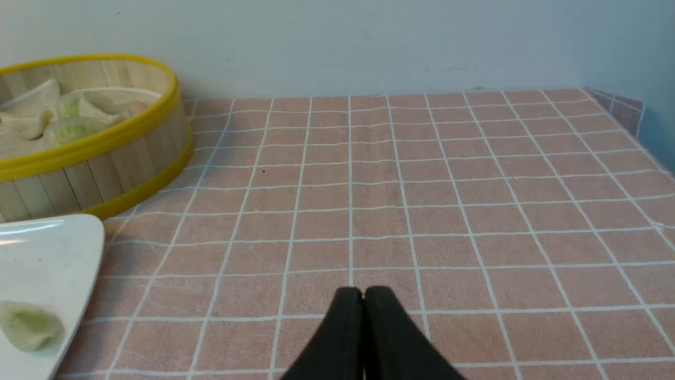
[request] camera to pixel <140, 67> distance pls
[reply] 55.1 cm
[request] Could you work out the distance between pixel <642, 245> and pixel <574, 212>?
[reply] 5.5 cm
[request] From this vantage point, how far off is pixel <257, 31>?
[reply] 56.9 cm
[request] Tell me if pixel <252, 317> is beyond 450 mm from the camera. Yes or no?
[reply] no
